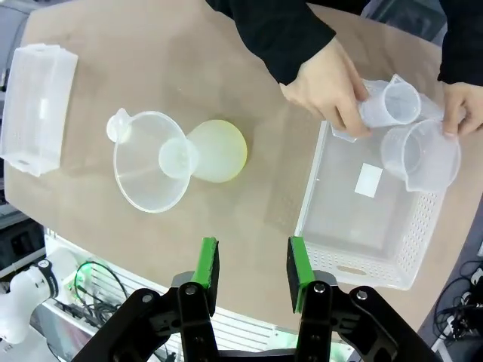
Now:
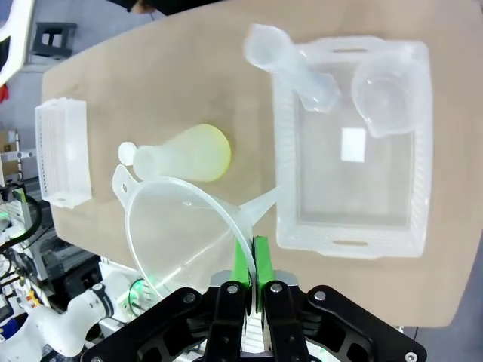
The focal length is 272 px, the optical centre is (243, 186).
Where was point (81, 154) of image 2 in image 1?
[58, 115]
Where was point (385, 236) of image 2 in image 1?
[376, 266]
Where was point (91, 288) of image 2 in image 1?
[36, 264]
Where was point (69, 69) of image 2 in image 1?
[65, 15]
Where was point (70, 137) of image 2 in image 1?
[52, 94]
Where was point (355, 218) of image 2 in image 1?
[352, 245]
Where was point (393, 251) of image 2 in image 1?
[389, 283]
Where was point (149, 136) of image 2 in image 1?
hidden
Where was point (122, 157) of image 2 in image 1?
[111, 131]
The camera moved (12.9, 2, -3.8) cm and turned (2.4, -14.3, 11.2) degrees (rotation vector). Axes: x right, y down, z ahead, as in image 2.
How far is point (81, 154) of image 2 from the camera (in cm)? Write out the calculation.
Same point in image 1: (58, 115)
Lens distortion: too large to triangulate
Estimated depth ≈ 62.5 cm
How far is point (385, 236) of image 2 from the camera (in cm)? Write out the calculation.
Same point in image 1: (376, 266)
Lens distortion: too large to triangulate
Estimated depth ≈ 37.5 cm
